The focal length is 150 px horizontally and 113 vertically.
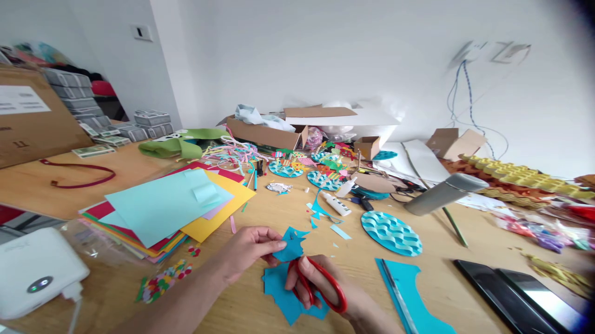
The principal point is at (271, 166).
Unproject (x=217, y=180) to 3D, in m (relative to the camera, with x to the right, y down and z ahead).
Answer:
(-0.168, 0.059, 0.452)

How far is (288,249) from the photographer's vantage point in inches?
9.15

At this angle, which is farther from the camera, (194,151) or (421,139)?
(421,139)

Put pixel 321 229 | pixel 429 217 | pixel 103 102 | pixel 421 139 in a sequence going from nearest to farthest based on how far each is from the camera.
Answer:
pixel 321 229, pixel 429 217, pixel 421 139, pixel 103 102

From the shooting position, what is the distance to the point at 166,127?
2.362 feet

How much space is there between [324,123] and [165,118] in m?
0.748

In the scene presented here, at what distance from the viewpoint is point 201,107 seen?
3.965 ft

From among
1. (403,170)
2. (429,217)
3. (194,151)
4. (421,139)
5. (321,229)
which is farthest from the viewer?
(421,139)

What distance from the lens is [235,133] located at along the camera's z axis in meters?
0.634

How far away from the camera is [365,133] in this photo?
2.872 ft

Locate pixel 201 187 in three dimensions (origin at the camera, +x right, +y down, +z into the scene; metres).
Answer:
(-0.201, 0.082, 0.416)

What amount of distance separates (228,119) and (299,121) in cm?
31.0

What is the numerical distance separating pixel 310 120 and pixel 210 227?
0.663 meters

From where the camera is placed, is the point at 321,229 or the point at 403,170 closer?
the point at 321,229

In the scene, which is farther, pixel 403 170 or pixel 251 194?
pixel 403 170

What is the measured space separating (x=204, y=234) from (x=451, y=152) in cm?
131.7

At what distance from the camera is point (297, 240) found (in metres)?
0.238

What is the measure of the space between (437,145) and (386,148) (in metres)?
0.261

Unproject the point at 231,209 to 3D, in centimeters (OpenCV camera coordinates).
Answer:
(-10.5, 15.0, 37.7)

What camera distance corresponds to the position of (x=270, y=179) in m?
0.529

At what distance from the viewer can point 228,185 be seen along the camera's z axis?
1.450 ft

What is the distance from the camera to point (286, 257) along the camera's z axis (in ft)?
0.734

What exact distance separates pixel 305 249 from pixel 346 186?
10.79 inches
